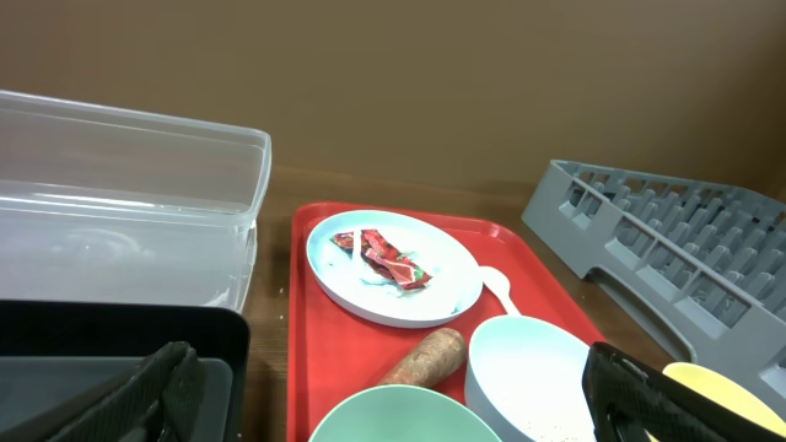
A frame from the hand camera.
The gap from the gripper tips to the mint green bowl at x=394, y=413 is around 16.9cm.
The left/right gap between the gripper fingers and the plate at x=421, y=308 measures 2.7cm right.
Seen from the wrist camera, the red plastic tray at x=348, y=349 is offset from the fingertips by 3.6cm left.
To be level with the plate at x=421, y=308, the gripper must still advance 23.2cm.
The straight-line distance between the gripper tips and the red wrapper at x=391, y=264 is 29.0cm.
The z-distance from the camera to the red plastic tray at x=348, y=349 is 32.1cm.
